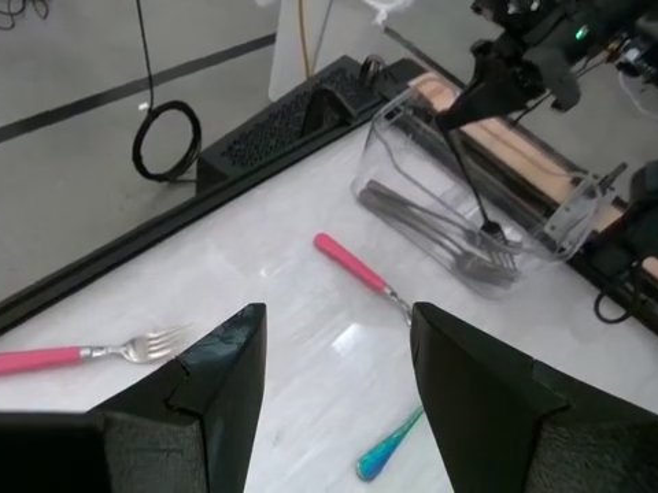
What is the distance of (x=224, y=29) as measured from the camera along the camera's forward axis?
85.98 inches

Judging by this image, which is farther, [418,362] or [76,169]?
[76,169]

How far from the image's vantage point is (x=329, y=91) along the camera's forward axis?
2.037 feet

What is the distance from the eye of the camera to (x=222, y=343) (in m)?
0.081

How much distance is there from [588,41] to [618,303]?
341 mm

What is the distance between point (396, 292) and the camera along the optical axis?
0.506 meters

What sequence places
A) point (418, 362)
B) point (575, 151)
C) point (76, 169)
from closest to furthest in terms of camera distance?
point (418, 362) < point (76, 169) < point (575, 151)

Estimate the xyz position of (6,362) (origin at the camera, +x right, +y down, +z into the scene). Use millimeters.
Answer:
(-265, 95, 341)

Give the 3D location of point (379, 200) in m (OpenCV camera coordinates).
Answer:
(0.062, -0.058, 0.573)

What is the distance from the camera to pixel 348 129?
631 millimetres

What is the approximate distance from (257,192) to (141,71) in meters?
1.651

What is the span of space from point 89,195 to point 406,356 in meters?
1.355

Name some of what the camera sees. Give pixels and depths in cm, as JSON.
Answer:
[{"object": "pink-handled fork", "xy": [56, 360], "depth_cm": 35.3}]

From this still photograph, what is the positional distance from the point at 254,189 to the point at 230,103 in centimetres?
150.2

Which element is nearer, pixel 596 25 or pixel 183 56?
pixel 596 25

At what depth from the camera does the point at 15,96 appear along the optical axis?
1586mm

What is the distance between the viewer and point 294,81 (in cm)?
182.2

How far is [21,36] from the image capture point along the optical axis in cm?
177.3
